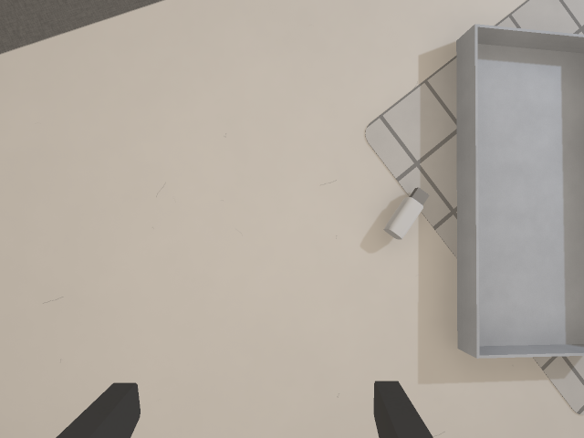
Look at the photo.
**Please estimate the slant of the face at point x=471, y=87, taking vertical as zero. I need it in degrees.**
Approx. 2 deg.

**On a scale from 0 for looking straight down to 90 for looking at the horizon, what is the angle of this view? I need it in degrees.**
Approx. 8 deg.

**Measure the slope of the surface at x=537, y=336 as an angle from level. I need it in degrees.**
Approx. 0 deg.

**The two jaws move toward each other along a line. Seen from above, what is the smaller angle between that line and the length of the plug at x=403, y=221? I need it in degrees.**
Approx. 54 deg.

